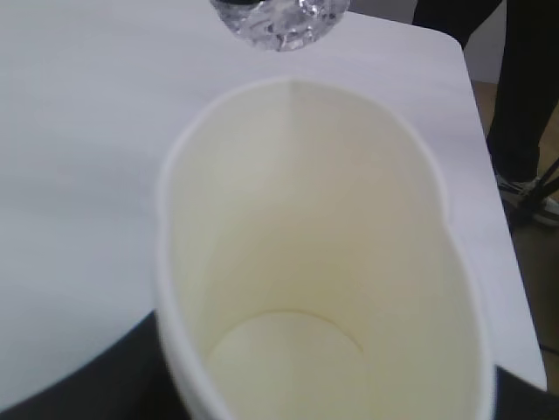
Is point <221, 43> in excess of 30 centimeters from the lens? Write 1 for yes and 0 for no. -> 1
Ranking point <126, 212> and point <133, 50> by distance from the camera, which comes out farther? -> point <133, 50>
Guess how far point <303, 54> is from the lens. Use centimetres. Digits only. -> 38.3
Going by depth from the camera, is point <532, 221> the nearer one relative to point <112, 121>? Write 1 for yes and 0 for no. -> 0
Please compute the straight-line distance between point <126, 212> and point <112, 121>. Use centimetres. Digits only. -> 8.2
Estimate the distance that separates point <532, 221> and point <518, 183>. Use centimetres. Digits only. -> 11.9
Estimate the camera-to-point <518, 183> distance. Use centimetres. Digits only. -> 118.4
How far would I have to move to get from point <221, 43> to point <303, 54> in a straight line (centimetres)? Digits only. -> 7.3
